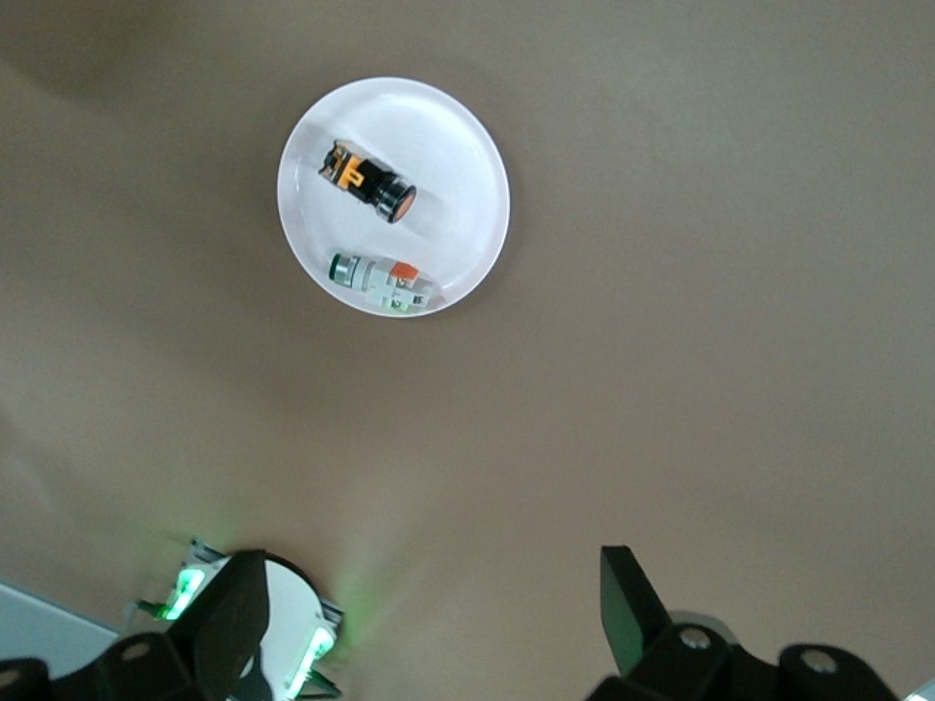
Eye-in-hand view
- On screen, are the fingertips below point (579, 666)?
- No.
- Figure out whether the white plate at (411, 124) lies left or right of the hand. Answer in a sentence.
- From the hand's current position, the white plate is to the left.
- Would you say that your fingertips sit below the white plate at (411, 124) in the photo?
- Yes.
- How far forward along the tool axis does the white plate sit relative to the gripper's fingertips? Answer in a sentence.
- The forward offset of the white plate from the gripper's fingertips along the tool axis is 0.286 metres.
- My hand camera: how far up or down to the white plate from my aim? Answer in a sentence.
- In the gripper's frame, the white plate sits relative to its pointing line, up or down, at 0.200 metres up.
